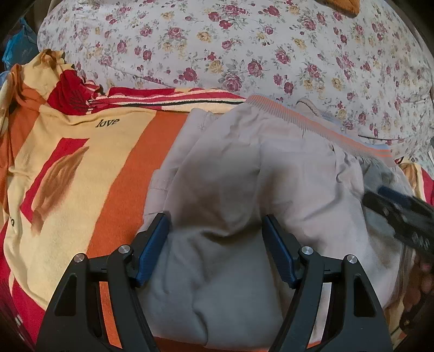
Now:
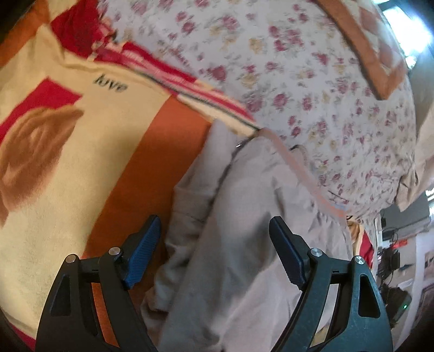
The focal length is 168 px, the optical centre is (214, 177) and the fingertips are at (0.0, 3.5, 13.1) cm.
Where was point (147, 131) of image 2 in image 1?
[138, 142]
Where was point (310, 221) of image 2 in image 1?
[337, 167]
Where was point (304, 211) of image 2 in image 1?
[324, 157]
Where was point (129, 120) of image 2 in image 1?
[123, 139]
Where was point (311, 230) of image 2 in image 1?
[339, 176]
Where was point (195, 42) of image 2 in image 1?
[158, 63]
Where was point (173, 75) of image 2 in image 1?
[154, 96]
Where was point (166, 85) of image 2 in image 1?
[149, 104]
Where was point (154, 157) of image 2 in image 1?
[145, 158]
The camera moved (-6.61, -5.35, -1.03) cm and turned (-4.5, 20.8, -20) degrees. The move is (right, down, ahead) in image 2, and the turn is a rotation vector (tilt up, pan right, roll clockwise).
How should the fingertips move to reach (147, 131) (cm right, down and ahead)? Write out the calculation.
Same point in image 1: (138, 142)
Lens distortion: small
Without the rotation = (138, 142) rotated by (4.5, -20.8, 20) degrees = (70, 72)
Disparity in x = 70 - 147 = -77 px
Pixels from centre = 70 - 214 = -144 px
Depth = (focal length · move right - pixels from centre · move ahead) / disparity = (168 · (-6.61) - (-144) · (-1.03)) / (-77) = (-1110.48 - 148.32) / (-77) = -1258.8 / (-77) = 16.3 cm
Right of the camera ≈ -7.2 cm
Down from the camera ≈ -5.0 cm
Offset = (right, down, depth) - fingertips = (-7.2, -5.0, 16.3) - (0.0, 3.5, 13.1) = (-7.2, -8.5, 3.2) cm
If I closed now, would that point be between the fingertips? no
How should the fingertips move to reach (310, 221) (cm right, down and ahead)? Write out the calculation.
Same point in image 1: (337, 167)
Lens distortion: significant, but it mostly cancels in the depth
Without the rotation = (337, 167) rotated by (4.5, -20.8, 20) degrees = (260, 183)
Disparity in x = 260 - 310 = -50 px
Pixels from centre = 260 - 214 = 46 px
Depth = (focal length · move right - pixels from centre · move ahead) / disparity = (168 · (-6.61) - 46 · (-1.03)) / (-50) = (-1110.48 - (-47.38)) / (-50) = -1063.1 / (-50) = 21.3 cm
Right of the camera ≈ 14.2 cm
Down from the camera ≈ 6.4 cm
Offset = (right, down, depth) - fingertips = (14.2, 6.4, 21.3) - (0.0, 3.5, 13.1) = (14.2, 2.9, 8.2) cm
If I closed now, would that point be between the fingertips? no
